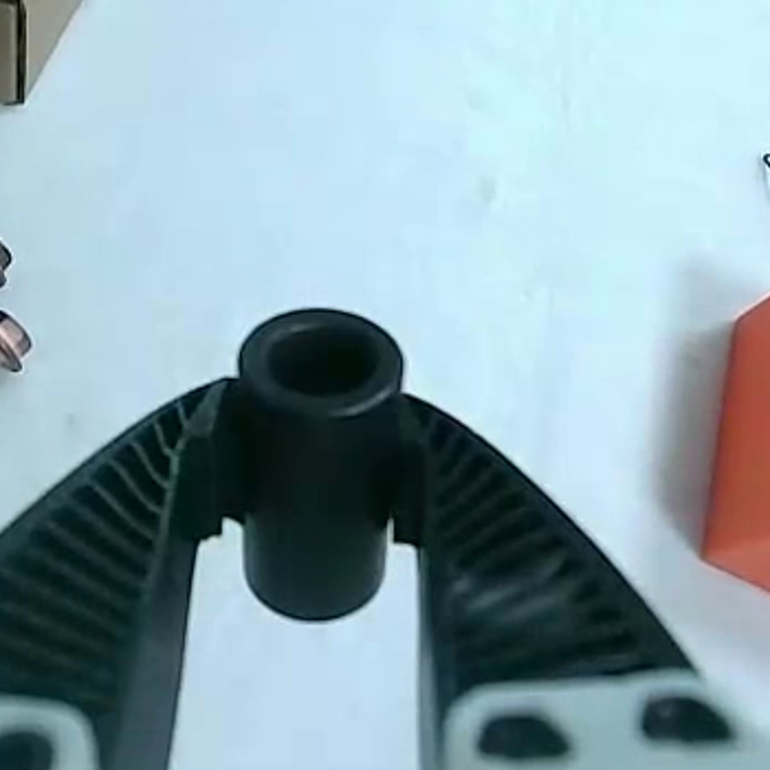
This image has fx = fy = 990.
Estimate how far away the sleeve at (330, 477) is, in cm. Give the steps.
Physical span ≈ 4.6 cm
Opposite edges: (330, 311), (330, 619)
Apparent span = 619 - 311 = 308 px
Distance from the camera = focal length × physical span / apparent span = 990 × 4.6 / 308 = 14.8 cm
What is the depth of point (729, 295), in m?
0.389
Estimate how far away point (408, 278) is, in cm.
34.9
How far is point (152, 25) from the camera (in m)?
0.375
